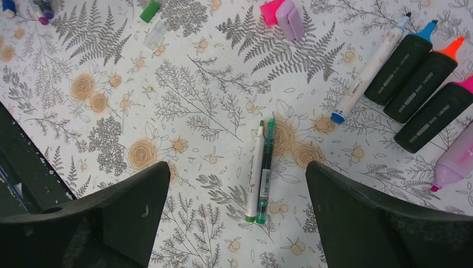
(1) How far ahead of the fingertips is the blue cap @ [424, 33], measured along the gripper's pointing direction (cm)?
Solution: 15.3 cm
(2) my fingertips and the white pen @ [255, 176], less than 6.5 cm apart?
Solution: no
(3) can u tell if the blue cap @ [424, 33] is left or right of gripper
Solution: right
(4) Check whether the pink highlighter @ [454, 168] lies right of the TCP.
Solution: yes
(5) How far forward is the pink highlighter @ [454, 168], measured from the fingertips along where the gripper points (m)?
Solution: 0.036 m
